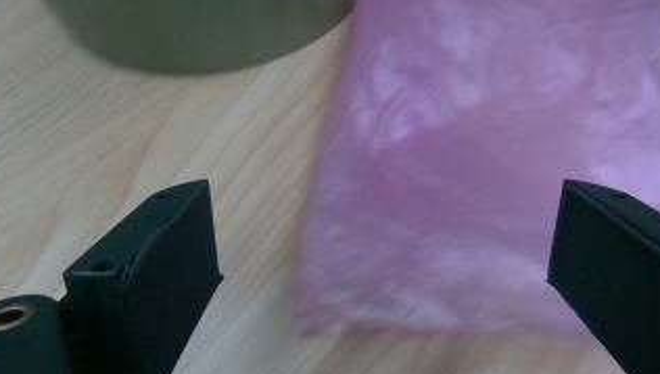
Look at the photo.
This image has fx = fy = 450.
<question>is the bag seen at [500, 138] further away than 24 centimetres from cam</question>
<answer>no</answer>
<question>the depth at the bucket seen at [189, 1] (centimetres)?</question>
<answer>17 centimetres</answer>
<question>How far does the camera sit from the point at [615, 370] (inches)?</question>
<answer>5 inches</answer>
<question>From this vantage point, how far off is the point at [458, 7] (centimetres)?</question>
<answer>21 centimetres</answer>
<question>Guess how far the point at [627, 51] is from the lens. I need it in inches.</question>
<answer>8 inches</answer>
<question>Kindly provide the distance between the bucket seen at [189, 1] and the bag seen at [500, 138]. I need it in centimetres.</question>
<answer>13 centimetres</answer>
